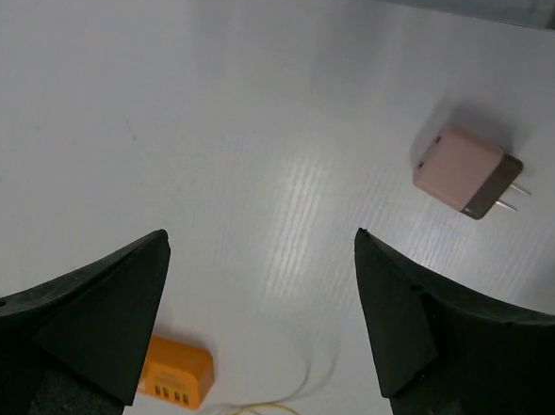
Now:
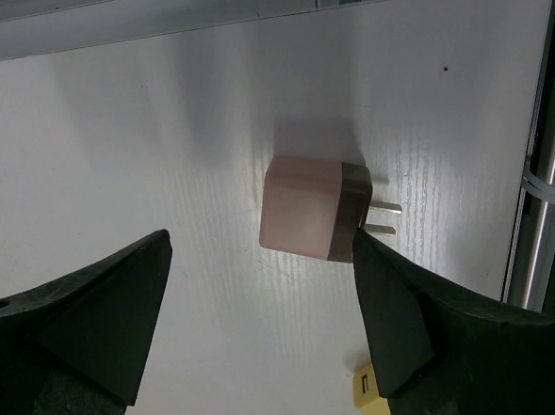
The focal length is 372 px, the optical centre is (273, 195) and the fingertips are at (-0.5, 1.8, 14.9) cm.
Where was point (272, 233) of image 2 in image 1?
[429, 178]
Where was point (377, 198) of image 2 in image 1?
[517, 181]
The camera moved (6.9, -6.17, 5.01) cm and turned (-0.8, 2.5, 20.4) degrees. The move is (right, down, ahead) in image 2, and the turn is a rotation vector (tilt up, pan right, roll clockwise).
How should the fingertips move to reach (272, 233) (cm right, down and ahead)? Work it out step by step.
Match in image 1: (429, 178)
Lens distortion: small
Corrected for the turn = (429, 178) rotated by (0.8, -2.5, -20.4) degrees = (395, 124)
Parallax in x = 395 − 272 = 123 px
Pixels from centre = 395 − 273 = 122 px
Depth = (focal length × move right − pixels from centre × move ahead) ÷ parallax = (372 × 6.9 − 122 × 5.01) ÷ 123 = (2566.8 − 611.22) ÷ 123 = 1955.58 ÷ 123 = 15.9 cm
Right of the camera = (x − centre x) × depth ÷ focal length = (272 − 273) × 15.9 ÷ 372 = 0.0 cm
Down from the camera = (y − centre y) × depth ÷ focal length = (233 − 195) × 15.9 ÷ 372 = 1.6 cm
Offset = (right, down, depth) − fingertips = (0.0, 1.6, 15.9) − (-0.5, 1.8, 14.9) = (0.5, -0.2, 1.0) cm
If I closed now, would that point be between the fingertips? maybe
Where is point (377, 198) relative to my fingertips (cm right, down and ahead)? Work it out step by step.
Match in image 1: (517, 181)
Lens distortion: small
Corrected for the turn = (517, 181) rotated by (0.8, -2.5, -20.4) degrees = (475, 97)
Parallax in y = 97 − 198 = -101 px
Pixels from centre = 97 − 195 = -98 px
Depth = (focal length × move down − pixels from centre × move ahead) ÷ parallax = (372 × (-6.17) − (-98) × 5.01) ÷ (-101) = (-2295.24 − (-490.98)) ÷ (-101) = -1804.26 ÷ (-101) = 17.9 cm
Right of the camera = (x − centre x) × depth ÷ focal length = (377 − 273) × 17.9 ÷ 372 = 5.0 cm
Down from the camera = (y − centre y) × depth ÷ focal length = (198 − 195) × 17.9 ÷ 372 = 0.1 cm
Offset = (right, down, depth) − fingertips = (5.0, 0.1, 17.9) − (-0.5, 1.8, 14.9) = (5.5, -1.7, 3.0) cm
If I closed now, would that point be between the fingertips? no
